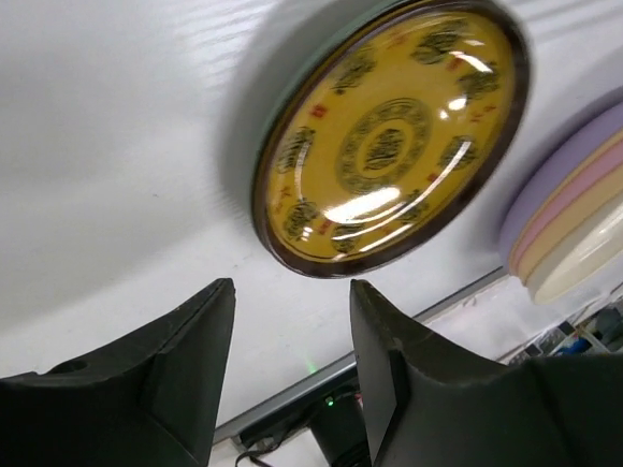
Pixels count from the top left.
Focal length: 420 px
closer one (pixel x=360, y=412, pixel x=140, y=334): pixel x=140, y=334
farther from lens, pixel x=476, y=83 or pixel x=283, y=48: pixel x=476, y=83
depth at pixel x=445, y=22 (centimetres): 17
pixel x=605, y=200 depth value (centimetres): 28
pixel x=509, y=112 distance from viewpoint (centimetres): 22
